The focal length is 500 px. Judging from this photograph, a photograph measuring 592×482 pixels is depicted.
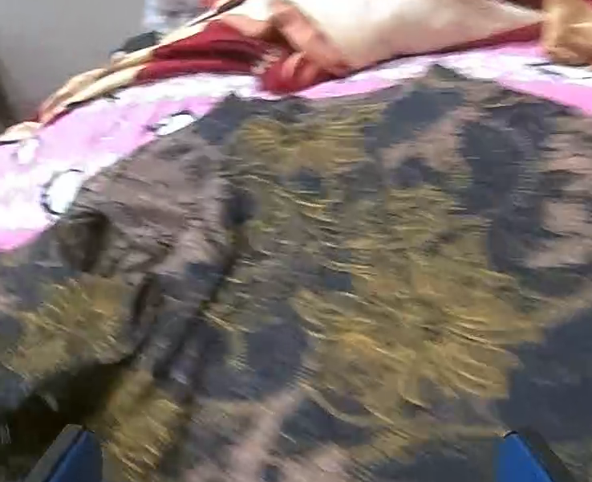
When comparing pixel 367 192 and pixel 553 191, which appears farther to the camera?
pixel 367 192

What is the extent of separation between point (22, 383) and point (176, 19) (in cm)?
90.8

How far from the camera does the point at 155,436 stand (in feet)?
0.657

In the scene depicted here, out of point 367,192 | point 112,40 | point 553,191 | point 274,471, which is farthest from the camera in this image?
point 112,40

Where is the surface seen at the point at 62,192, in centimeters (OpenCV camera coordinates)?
(-18.7, -4.3, 36.9)

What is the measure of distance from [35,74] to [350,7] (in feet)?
5.127

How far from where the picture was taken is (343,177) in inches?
10.39

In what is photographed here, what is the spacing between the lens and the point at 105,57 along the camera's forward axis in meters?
1.414

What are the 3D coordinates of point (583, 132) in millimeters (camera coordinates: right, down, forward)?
(153, -62, 231)

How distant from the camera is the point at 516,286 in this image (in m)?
0.195

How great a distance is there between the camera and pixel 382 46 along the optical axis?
34.1 cm

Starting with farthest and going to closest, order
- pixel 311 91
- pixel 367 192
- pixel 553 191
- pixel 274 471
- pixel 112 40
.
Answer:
1. pixel 112 40
2. pixel 311 91
3. pixel 367 192
4. pixel 553 191
5. pixel 274 471

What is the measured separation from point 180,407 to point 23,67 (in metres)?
1.729

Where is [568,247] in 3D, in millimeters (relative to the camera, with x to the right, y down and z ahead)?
(120, 0, 196)

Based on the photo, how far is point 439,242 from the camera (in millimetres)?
220

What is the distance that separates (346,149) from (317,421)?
14.8 cm

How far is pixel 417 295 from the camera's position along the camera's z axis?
210mm

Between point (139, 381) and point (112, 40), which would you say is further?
point (112, 40)

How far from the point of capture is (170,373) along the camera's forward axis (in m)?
0.228

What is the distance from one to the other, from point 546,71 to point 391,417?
9.87 inches

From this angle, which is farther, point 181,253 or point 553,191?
point 181,253

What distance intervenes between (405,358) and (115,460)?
13.6cm

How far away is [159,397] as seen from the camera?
0.219 metres
